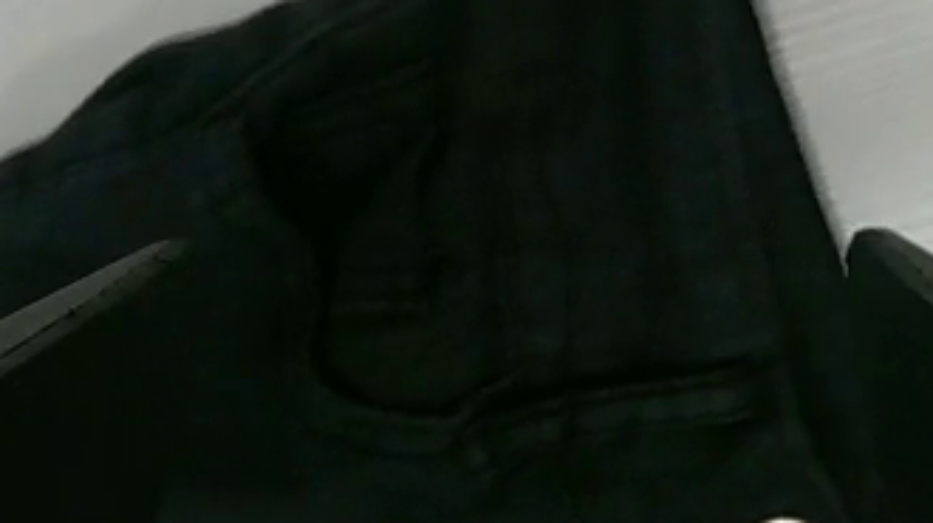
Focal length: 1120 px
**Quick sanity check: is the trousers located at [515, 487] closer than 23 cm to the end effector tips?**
Yes

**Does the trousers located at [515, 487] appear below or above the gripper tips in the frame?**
Below

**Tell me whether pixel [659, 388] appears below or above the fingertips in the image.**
Below

